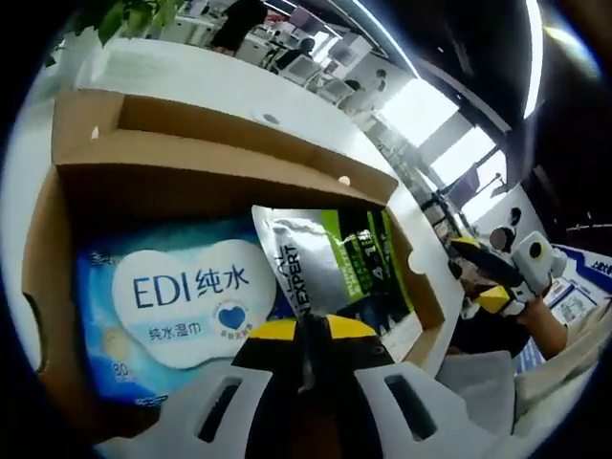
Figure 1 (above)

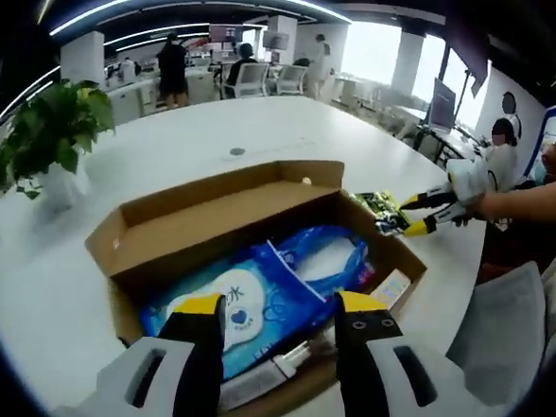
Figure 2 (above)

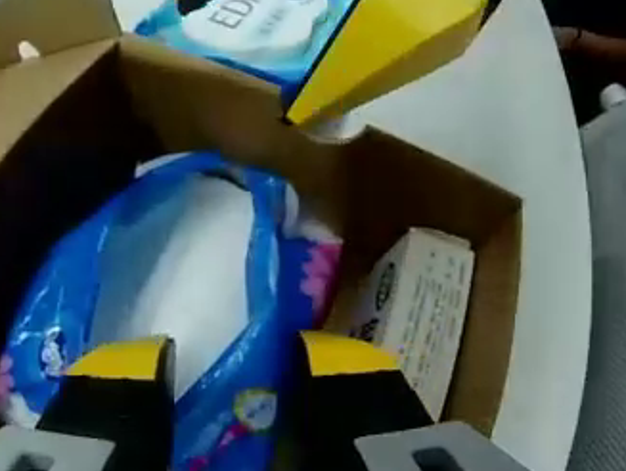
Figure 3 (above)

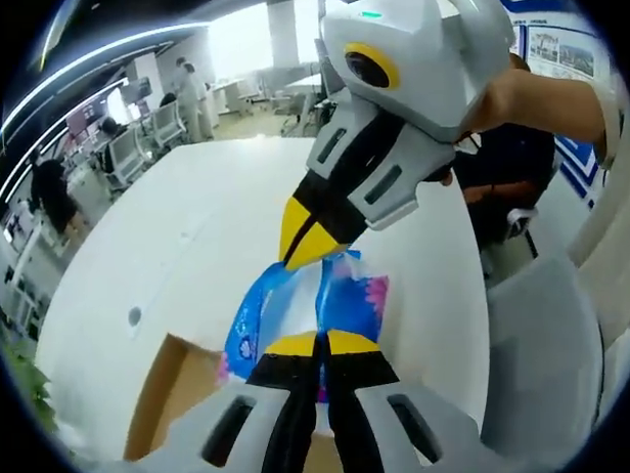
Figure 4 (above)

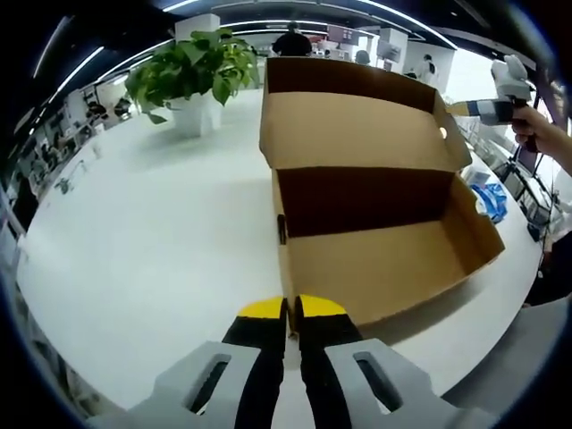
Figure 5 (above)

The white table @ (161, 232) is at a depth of 0.24 m.
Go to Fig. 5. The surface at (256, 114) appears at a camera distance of 0.54 m.
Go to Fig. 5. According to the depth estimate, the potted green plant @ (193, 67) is 0.27 m from the camera.
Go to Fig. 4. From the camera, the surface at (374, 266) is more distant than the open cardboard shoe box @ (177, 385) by 0.13 m.
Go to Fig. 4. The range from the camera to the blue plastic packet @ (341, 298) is 0.14 m.
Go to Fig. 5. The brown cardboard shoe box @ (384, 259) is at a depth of 0.21 m.
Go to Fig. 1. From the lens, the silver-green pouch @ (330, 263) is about 0.14 m away.
